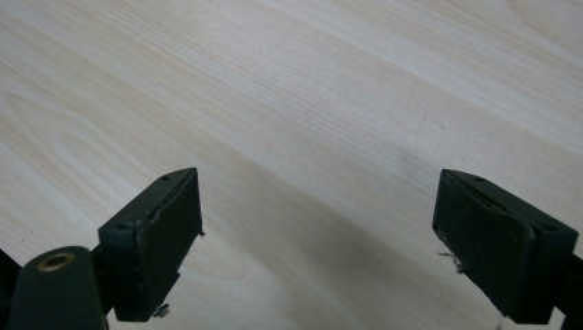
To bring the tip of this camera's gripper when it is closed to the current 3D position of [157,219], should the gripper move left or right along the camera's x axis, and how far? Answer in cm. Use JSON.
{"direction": "left", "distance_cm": 4.0}

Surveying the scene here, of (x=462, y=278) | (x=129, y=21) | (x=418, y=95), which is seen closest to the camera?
(x=462, y=278)

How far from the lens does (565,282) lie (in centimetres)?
6.2

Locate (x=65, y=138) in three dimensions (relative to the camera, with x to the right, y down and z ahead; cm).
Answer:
(-12.5, -1.5, 16.4)

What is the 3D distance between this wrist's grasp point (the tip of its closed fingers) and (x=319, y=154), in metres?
0.037

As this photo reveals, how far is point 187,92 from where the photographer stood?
0.531 ft

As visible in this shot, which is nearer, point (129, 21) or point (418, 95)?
point (418, 95)

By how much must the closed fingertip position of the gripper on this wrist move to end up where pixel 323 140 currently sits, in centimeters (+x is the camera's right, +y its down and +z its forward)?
(0.7, -1.8, 3.6)

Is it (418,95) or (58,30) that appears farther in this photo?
(58,30)

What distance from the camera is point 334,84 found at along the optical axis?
0.154m

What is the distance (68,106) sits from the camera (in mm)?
168

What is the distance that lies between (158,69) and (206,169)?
0.219 ft

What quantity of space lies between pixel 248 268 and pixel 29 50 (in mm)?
187

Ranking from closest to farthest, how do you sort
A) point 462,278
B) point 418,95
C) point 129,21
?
point 462,278 < point 418,95 < point 129,21

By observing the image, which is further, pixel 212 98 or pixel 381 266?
pixel 212 98

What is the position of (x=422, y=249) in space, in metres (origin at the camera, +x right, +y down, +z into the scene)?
(0.058, 0.038, 0.132)

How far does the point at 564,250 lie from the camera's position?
6.1 cm

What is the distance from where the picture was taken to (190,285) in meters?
0.139

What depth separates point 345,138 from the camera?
0.147m

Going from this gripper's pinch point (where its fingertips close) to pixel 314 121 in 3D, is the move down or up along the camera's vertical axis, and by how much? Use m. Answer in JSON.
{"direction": "up", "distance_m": 0.028}

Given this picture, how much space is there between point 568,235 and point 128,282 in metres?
0.092

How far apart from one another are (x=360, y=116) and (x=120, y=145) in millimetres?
127

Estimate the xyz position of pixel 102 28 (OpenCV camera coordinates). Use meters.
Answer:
(-0.113, -0.082, 0.178)

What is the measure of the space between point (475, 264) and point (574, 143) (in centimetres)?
10.5

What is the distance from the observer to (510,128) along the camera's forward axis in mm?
140

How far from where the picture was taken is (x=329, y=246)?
13.6 cm
